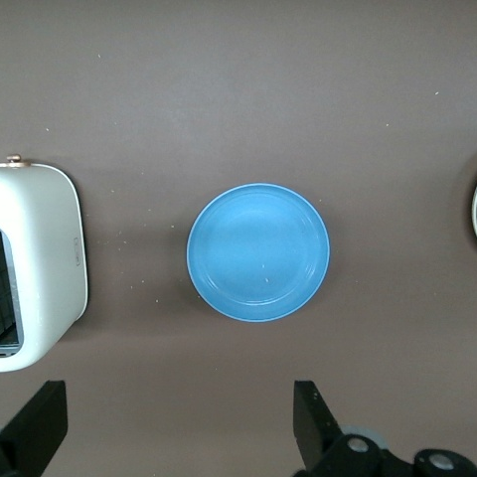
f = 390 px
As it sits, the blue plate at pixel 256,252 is 0.019 m tall.
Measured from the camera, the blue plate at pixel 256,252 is 0.552 m away.
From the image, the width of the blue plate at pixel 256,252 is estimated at 0.199 m.
